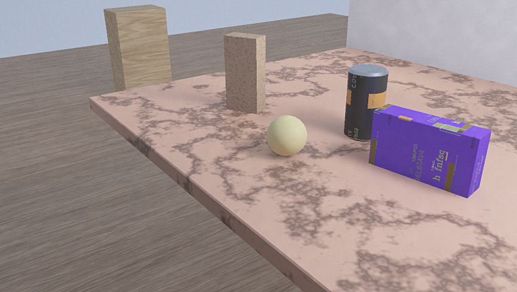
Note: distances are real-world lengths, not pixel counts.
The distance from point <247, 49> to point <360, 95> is 24.4 cm.
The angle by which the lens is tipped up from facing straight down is 65°.
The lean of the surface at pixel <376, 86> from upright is 0°.
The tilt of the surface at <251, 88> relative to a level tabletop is 90°.
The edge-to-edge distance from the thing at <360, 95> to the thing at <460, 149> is 5.1 cm.
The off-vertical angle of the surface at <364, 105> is 0°.
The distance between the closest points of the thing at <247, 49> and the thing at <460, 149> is 27.9 cm.
